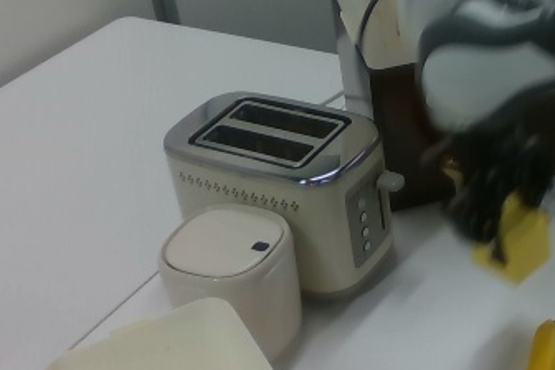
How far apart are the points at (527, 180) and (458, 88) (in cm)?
26.5
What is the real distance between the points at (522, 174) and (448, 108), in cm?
23.4
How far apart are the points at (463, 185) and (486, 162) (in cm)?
4.5
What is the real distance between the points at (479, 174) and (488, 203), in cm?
4.4
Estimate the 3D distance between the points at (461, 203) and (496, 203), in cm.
3.7
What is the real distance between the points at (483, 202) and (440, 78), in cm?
24.2
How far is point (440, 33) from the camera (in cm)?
78.4
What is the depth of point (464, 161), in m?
0.969
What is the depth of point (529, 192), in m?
1.024
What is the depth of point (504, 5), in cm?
79.7
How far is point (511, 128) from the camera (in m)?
0.958
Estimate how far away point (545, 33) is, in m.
0.728
